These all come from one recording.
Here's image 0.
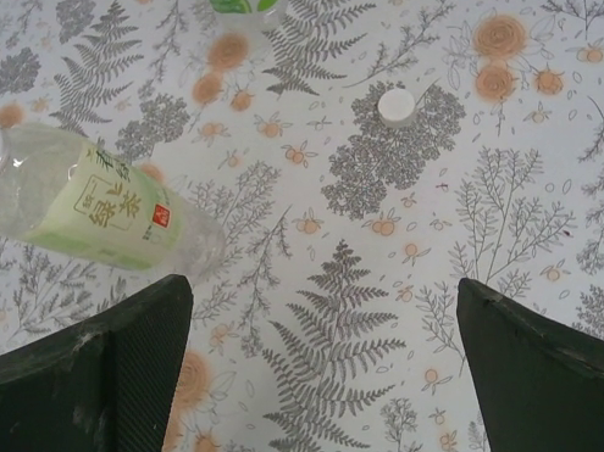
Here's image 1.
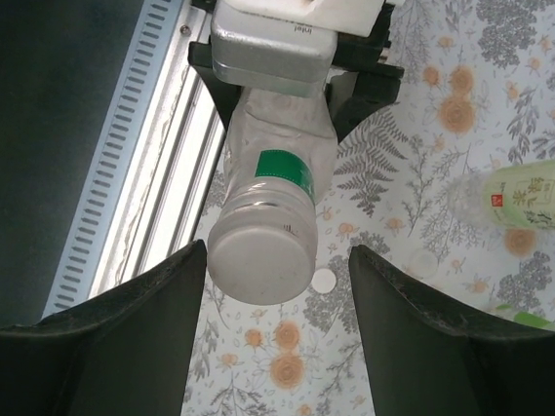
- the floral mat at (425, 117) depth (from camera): 45.7 cm
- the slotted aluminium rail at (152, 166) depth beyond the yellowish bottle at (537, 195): 11.8 cm
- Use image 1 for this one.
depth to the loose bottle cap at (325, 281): 43.8 cm
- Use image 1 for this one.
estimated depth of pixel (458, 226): 46.2 cm
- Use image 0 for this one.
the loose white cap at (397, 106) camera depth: 37.0 cm
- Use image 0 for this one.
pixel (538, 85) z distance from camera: 35.4 cm
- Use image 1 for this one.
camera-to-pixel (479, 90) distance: 46.2 cm
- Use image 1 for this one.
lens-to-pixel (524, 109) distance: 46.6 cm
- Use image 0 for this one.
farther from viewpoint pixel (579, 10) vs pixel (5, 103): pixel (5, 103)
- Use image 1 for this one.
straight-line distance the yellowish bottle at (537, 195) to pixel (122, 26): 45.1 cm
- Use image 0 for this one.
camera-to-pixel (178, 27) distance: 47.3 cm
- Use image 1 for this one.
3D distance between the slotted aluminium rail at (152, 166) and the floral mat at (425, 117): 32.6 cm
